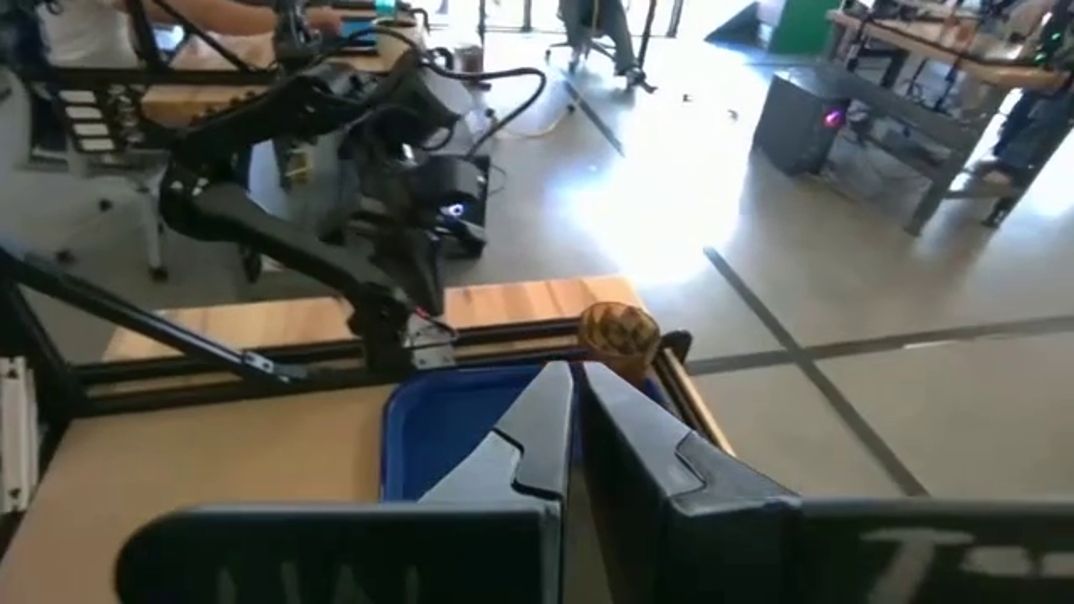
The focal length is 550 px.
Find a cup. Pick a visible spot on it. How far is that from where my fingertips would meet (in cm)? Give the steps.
Where the fingertips would meet: at (586, 393), depth ≈ 10.9 cm
Cup: at (616, 328), depth ≈ 82.3 cm
Forward = object depth − fingertip depth = 82.3 − 10.9 = 71.4 cm
Right of the fingertips ≈ 11.4 cm
Down from the fingertips ≈ 2.4 cm
Straight-line distance = √(forward² + right² + down²) = √(71.4² + 11.4² + 2.4²) = 72.3 cm
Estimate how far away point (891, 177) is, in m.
3.669
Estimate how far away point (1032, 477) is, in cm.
181.0
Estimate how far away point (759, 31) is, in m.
5.222
